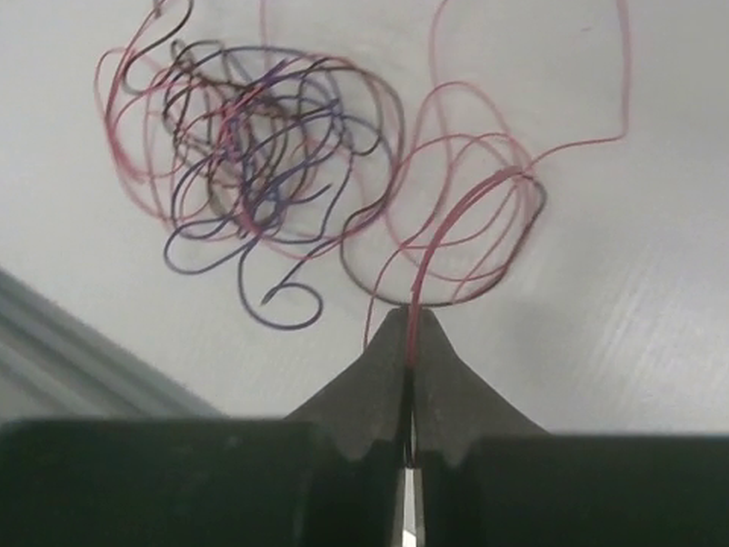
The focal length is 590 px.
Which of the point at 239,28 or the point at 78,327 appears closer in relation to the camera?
the point at 239,28

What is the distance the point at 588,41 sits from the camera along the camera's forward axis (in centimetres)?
27.6

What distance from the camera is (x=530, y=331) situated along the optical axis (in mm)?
286

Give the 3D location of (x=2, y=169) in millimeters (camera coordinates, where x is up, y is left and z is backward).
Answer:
(66, 226, -391)

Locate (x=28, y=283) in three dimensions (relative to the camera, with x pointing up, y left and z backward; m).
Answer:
(-0.005, 0.205, -0.384)

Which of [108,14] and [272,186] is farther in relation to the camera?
[108,14]

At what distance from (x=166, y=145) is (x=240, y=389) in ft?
0.480

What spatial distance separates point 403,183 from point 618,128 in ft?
0.355

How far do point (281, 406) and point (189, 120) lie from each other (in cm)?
16.9

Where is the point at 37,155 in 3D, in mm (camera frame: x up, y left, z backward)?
(73, 201, -382)

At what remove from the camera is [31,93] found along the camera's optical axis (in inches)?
15.13

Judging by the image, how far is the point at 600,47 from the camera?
27.4 cm

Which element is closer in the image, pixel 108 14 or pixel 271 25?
pixel 271 25

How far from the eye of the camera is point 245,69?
1.103 feet

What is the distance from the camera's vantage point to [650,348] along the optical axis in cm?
26.8

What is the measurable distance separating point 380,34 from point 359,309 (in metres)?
0.145

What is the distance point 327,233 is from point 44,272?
0.187 m

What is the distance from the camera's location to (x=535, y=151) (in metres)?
0.283

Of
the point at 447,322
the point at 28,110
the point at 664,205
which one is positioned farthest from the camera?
the point at 28,110

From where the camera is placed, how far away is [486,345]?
29.2cm

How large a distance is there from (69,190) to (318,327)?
18.1cm

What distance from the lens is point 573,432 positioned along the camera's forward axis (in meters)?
0.279

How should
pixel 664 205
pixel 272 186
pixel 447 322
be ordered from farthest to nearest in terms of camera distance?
pixel 272 186
pixel 447 322
pixel 664 205
